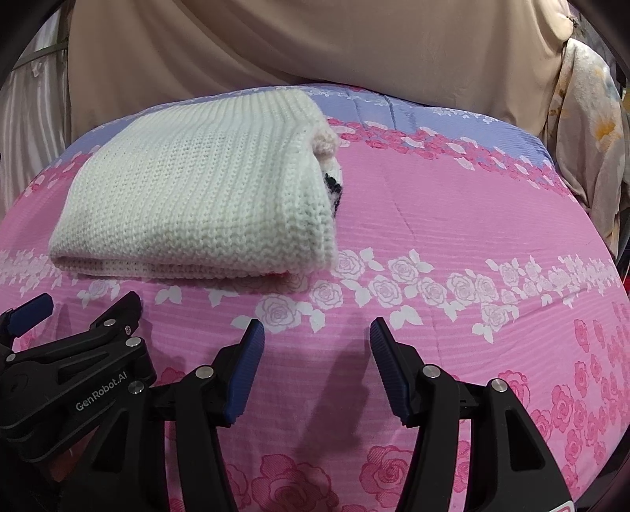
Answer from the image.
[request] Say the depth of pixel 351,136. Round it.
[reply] It's 11 in away.
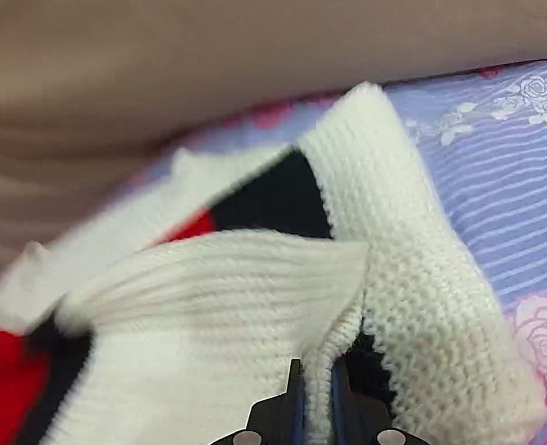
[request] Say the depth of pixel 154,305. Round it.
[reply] It's 6 in away.
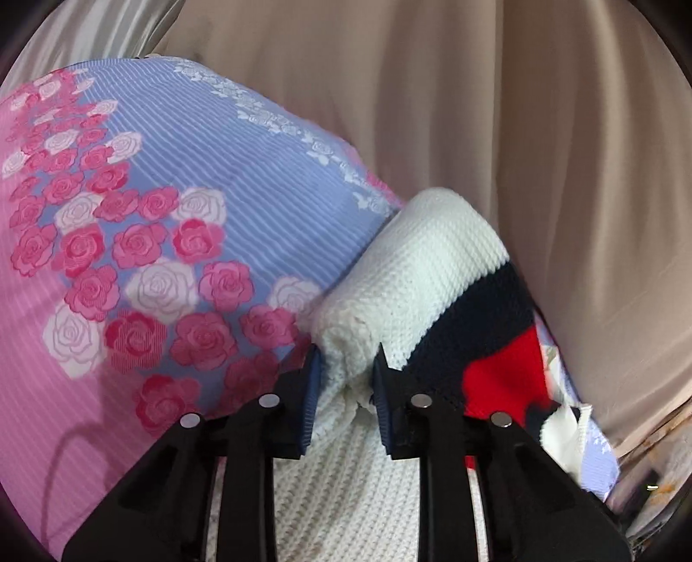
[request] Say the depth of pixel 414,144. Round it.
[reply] It's 12 in away.
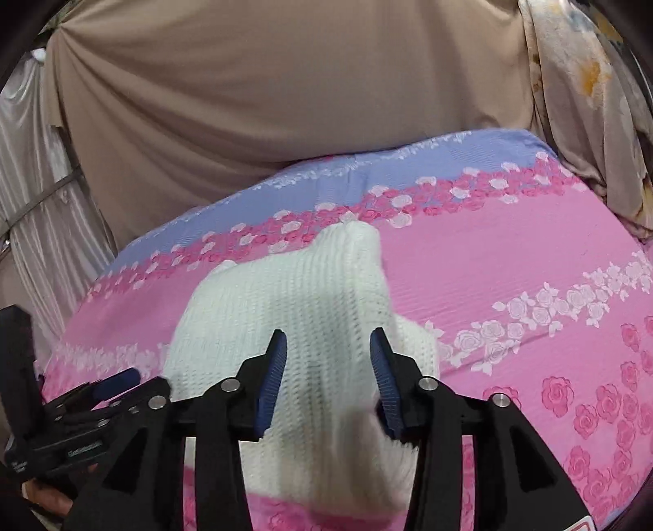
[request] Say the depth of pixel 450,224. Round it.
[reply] It's 12 in away.
